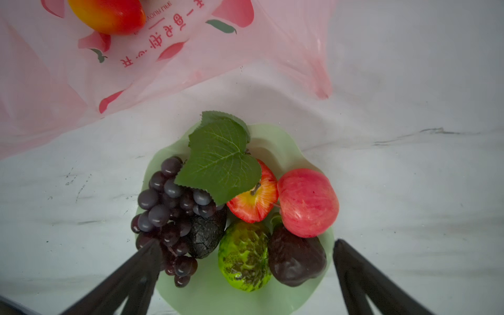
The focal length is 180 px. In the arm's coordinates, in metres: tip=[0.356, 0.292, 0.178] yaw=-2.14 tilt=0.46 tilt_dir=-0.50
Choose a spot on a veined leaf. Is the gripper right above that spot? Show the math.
Veined leaf: pixel (220, 163)
Spot straight below the gripper: (246, 198)
Offset right in the picture ≈ -0.022 m
Offset up in the picture ≈ 0.038 m
Picture right, in the arm's axes = (cos(yaw), sin(yaw)) = (cos(-2.14), sin(-2.14)) = (-0.539, -0.842)
Picture up, in the arm's axes = (-sin(yaw), cos(yaw)) = (0.842, -0.539)
Move = offset right × picture right + offset up × picture up = -0.022 × (-0.539, -0.842) + 0.038 × (0.842, -0.539) = (0.044, -0.002) m
New position = tip + move = (0.356, 0.292) + (0.044, -0.002) = (0.400, 0.290) m
Length of the move = √(0.044² + (-0.002)²) = 0.044 m
Lined up (within 0.02 m)? 0.044 ≥ 0.02, so no
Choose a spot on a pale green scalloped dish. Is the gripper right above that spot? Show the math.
Pale green scalloped dish: pixel (207, 297)
Spot straight below the gripper: (246, 198)
Offset right in the picture ≈ -0.046 m
Offset up in the picture ≈ -0.115 m
Picture right, in the arm's axes = (cos(yaw), sin(yaw)) = (cos(-2.14), sin(-2.14)) = (-0.539, -0.842)
Picture up, in the arm's axes = (-sin(yaw), cos(yaw)) = (0.842, -0.539)
Move = offset right × picture right + offset up × picture up = -0.046 × (-0.539, -0.842) + (-0.115) × (0.842, -0.539) = (-0.072, 0.101) m
New position = tip + move = (0.356, 0.292) + (-0.072, 0.101) = (0.284, 0.393) m
Length of the move = √((-0.072)² + 0.101²) = 0.124 m
Lined up (within 0.02 m)? 0.124 ≥ 0.02, so no
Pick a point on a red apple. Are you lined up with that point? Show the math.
Red apple: pixel (308, 203)
Spot straight below the gripper: (246, 198)
Offset right in the picture ≈ 0.053 m
Offset up in the picture ≈ 0.008 m (as if seen from straight overhead; perspective puts the point's pixel below the landing spot)
Picture right, in the arm's axes = (cos(yaw), sin(yaw)) = (cos(-2.14), sin(-2.14)) = (-0.539, -0.842)
Picture up, in the arm's axes = (-sin(yaw), cos(yaw)) = (0.842, -0.539)
Move = offset right × picture right + offset up × picture up = 0.053 × (-0.539, -0.842) + 0.008 × (0.842, -0.539) = (-0.022, -0.049) m
New position = tip + move = (0.356, 0.292) + (-0.022, -0.049) = (0.334, 0.243) m
Length of the move = √((-0.022)² + (-0.049)²) = 0.054 m
Lined up (within 0.02 m)? 0.054 ≥ 0.02, so no
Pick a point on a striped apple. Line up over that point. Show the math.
Striped apple: pixel (253, 201)
Spot straight below the gripper: (246, 198)
Offset right in the picture ≈ 0.008 m
Offset up in the picture ≈ -0.003 m
Picture right, in the arm's axes = (cos(yaw), sin(yaw)) = (cos(-2.14), sin(-2.14)) = (-0.539, -0.842)
Picture up, in the arm's axes = (-sin(yaw), cos(yaw)) = (0.842, -0.539)
Move = offset right × picture right + offset up × picture up = 0.008 × (-0.539, -0.842) + (-0.003) × (0.842, -0.539) = (-0.007, -0.005) m
New position = tip + move = (0.356, 0.292) + (-0.007, -0.005) = (0.349, 0.287) m
Length of the move = √((-0.007)² + (-0.005)²) = 0.009 m
Lined up before the move (within 0.02 m)? 0.009 < 0.02, so yes
